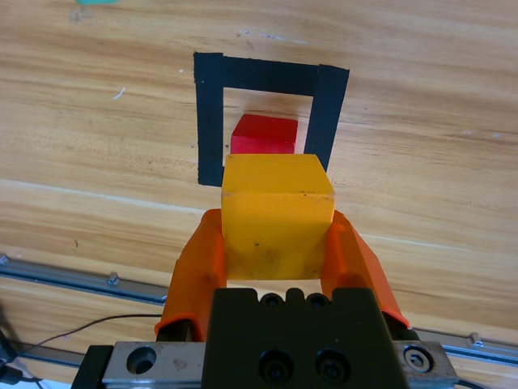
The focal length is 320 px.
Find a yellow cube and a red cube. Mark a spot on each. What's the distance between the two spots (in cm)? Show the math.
Yellow cube: at (277, 215), depth ~ 12.3 cm
Red cube: at (264, 134), depth ~ 20.0 cm
Offset across the image ~ 4.7 cm
Depth offset = 20.0 - 12.3 = 7.7 cm
Distance = sqrt(offset across the image**2 + depth offset**2) = sqrt(4.7**2 + 7.7**2) = 9.0 cm
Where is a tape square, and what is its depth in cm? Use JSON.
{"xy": [209, 121], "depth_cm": 23.5}
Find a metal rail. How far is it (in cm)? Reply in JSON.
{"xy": [73, 279], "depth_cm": 35.1}
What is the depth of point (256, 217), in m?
0.123
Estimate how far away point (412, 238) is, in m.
0.268
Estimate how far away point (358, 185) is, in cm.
24.6
